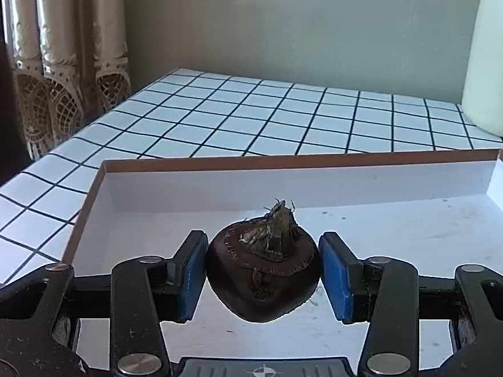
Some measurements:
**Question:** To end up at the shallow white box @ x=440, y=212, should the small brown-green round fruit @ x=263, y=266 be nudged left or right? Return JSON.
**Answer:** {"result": "right"}

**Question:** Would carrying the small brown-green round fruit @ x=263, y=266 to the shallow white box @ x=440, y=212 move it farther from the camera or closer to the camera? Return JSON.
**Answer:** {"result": "farther"}

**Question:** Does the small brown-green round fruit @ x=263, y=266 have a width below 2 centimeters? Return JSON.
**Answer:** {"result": false}

